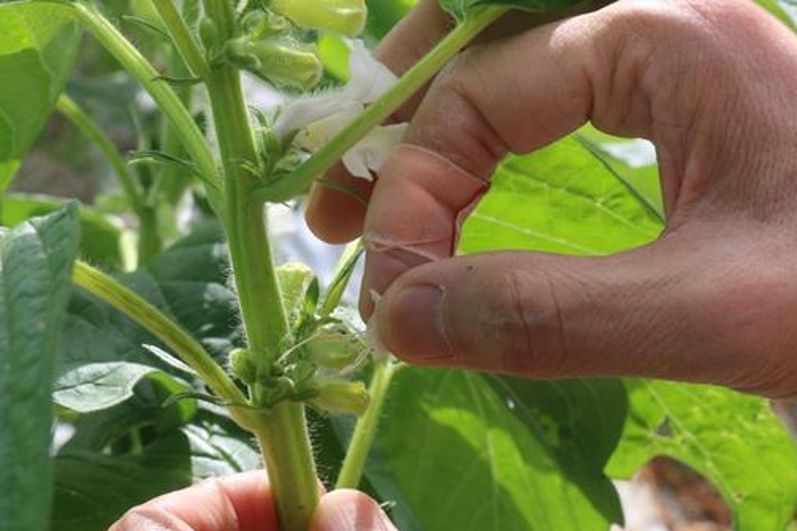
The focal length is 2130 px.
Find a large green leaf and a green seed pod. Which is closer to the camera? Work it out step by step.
Large green leaf: pixel (658, 414), depth ≈ 53.9 cm
Green seed pod: pixel (279, 61), depth ≈ 39.4 cm
Comparison: 39.4 < 53.9
Closer to the camera: green seed pod
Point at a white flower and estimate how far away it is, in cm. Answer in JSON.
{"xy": [341, 113], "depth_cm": 41.2}
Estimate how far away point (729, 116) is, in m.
0.411
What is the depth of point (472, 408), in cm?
53.4
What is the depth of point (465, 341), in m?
0.406
